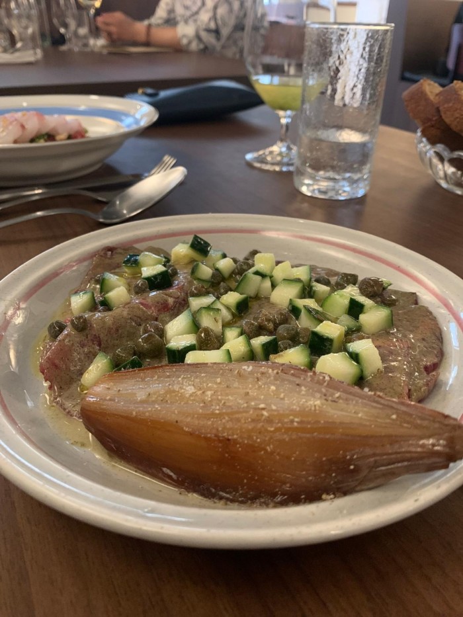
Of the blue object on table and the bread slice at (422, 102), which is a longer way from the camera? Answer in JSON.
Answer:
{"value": "blue object on table"}
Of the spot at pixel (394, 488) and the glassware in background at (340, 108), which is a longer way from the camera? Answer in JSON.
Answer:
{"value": "glassware in background at (340, 108)"}
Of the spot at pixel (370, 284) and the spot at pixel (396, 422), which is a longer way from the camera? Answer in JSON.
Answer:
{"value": "spot at pixel (370, 284)"}
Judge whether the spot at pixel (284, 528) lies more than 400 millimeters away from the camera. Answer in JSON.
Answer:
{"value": false}
